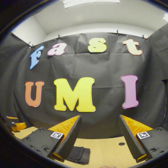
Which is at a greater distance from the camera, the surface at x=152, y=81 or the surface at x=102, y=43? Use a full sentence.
In terms of distance to the camera, between the surface at x=152, y=81 and the surface at x=102, y=43 the larger belongs to the surface at x=102, y=43.

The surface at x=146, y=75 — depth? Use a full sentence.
Relative to the camera, the surface at x=146, y=75 sits at a depth of 53.2 cm.

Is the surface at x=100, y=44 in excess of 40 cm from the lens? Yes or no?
Yes.

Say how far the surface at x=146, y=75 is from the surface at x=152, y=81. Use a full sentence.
The segment joining the surface at x=146, y=75 and the surface at x=152, y=81 has a length of 11.0 cm.

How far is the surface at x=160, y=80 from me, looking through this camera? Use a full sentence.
Looking through the camera, the surface at x=160, y=80 is about 47.1 cm away.

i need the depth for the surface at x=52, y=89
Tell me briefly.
The camera depth at the surface at x=52, y=89 is 61.9 cm.

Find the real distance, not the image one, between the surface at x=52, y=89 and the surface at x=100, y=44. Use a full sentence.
Measured point to point, the surface at x=52, y=89 and the surface at x=100, y=44 are 70.3 cm apart.

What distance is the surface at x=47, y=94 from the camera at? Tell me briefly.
The surface at x=47, y=94 is at a depth of 61.2 cm.

